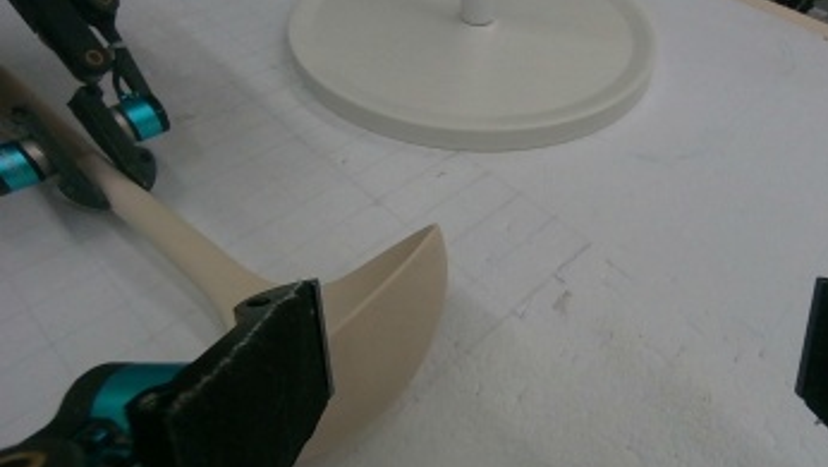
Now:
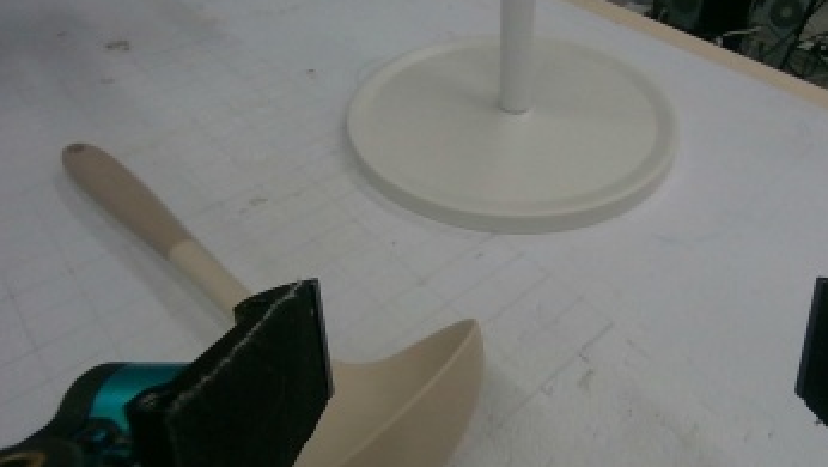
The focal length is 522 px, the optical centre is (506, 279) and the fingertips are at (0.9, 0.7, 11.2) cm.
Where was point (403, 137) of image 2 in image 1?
[352, 49]
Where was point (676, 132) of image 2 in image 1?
[653, 48]
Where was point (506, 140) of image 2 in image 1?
[468, 53]
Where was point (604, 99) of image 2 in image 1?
[575, 13]
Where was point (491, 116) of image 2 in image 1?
[452, 28]
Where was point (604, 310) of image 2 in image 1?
[580, 229]
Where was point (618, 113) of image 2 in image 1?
[591, 28]
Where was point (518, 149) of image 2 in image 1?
[482, 63]
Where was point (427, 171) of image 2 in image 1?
[380, 84]
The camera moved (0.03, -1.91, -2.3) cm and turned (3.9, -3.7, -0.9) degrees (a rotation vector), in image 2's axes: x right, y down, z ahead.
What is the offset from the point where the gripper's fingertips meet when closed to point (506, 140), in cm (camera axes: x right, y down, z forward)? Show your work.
Match in image 1: (468, 53)
Lens distortion: small
Corrected for the turn = (468, 53) rotated by (-3.9, 3.7, 0.9) degrees = (506, 94)
Disparity in y = 94 - 140 = -46 px
Pixels from centre = 94 - 279 = -185 px
Depth = (focal length · move down - pixels from centre · move ahead) / disparity = (522 · (-1.91) - (-185) · (-2.3)) / (-46) = (-997.02 - 425.5) / (-46) = -1422.52 / (-46) = 30.9 cm
Right of the camera = (x - centre x) · depth / focal length = (506 - 506) · 30.9 / 522 = 0.0 cm
Down from the camera = (y - centre y) · depth / focal length = (140 - 279) · 30.9 / 522 = -8.2 cm
Offset = (right, down, depth) - fingertips = (0.0, -8.2, 30.9) - (0.9, 0.7, 11.2) = (-0.9, -8.9, 19.7) cm
If I closed now, would that point be between the fingertips? no
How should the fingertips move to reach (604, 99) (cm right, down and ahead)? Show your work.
Match in image 1: (575, 13)
Lens distortion: small
Corrected for the turn = (575, 13) rotated by (-3.9, 3.7, 0.9) degrees = (611, 55)
Disparity in y = 55 - 99 = -44 px
Pixels from centre = 55 - 279 = -224 px
Depth = (focal length · move down - pixels from centre · move ahead) / disparity = (522 · (-1.91) - (-224) · (-2.3)) / (-44) = (-997.02 - 515.2) / (-44) = -1512.22 / (-44) = 34.4 cm
Right of the camera = (x - centre x) · depth / focal length = (604 - 506) · 34.4 / 522 = 6.5 cm
Down from the camera = (y - centre y) · depth / focal length = (99 - 279) · 34.4 / 522 = -11.9 cm
Offset = (right, down, depth) - fingertips = (6.5, -11.9, 34.4) - (0.9, 0.7, 11.2) = (5.6, -12.6, 23.2) cm
If I closed now, would that point be between the fingertips? no
